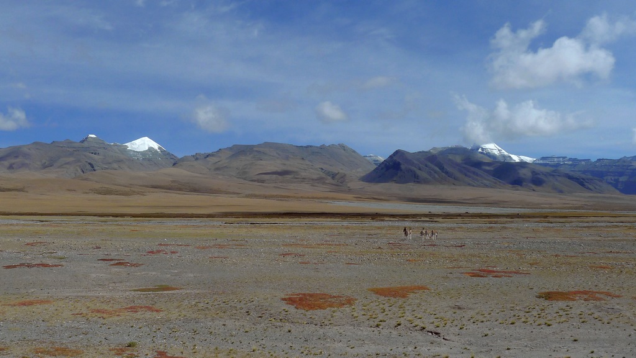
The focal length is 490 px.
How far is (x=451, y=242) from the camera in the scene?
45.1m

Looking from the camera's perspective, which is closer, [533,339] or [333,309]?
[533,339]

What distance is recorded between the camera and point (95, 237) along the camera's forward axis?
47.5 m

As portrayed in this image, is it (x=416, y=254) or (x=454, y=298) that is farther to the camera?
(x=416, y=254)

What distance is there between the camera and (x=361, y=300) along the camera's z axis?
1961 cm

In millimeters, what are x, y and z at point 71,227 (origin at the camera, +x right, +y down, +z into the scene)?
(-29729, 5871, 58688)

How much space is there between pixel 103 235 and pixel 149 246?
1280 cm

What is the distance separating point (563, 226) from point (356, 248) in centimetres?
4472

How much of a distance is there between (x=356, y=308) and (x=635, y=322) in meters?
9.28

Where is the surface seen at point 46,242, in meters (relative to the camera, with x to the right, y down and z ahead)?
(-22.74, 5.34, 40.88)

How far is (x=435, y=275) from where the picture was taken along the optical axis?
25875mm

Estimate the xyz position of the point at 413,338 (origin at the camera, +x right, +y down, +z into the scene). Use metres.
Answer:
(2.90, 4.81, 14.71)

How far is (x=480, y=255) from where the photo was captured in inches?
1384

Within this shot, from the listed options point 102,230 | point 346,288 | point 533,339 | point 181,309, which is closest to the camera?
point 533,339

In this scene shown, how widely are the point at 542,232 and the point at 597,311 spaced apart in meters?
45.4

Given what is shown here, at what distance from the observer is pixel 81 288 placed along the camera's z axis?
21.8m

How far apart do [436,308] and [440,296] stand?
2110 mm

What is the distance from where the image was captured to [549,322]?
1617 centimetres

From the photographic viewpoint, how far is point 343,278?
25000 millimetres

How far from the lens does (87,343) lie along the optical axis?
13.5 metres

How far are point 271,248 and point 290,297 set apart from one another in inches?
758

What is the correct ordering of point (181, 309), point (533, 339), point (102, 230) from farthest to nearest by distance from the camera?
point (102, 230) > point (181, 309) > point (533, 339)

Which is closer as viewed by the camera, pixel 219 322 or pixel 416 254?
pixel 219 322
